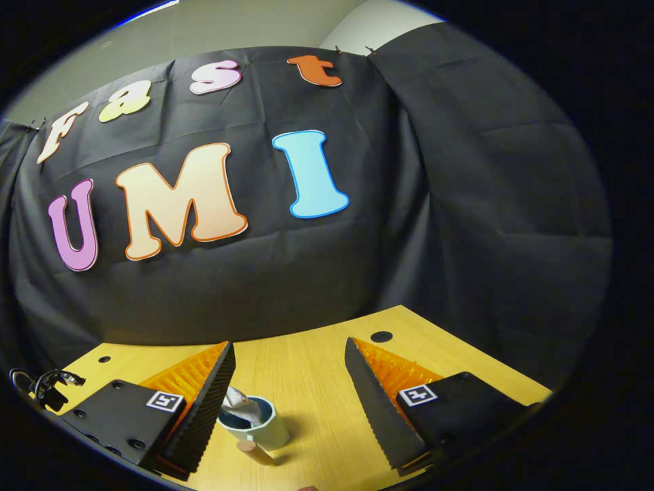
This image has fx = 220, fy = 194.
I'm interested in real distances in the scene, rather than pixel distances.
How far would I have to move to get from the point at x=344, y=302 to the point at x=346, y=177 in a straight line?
41.0cm
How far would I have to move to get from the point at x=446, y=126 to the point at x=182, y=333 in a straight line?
113.9cm
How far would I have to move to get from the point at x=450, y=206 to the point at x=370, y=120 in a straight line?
42.4cm
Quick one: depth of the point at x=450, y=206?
64.9cm
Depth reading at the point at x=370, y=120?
63.7cm
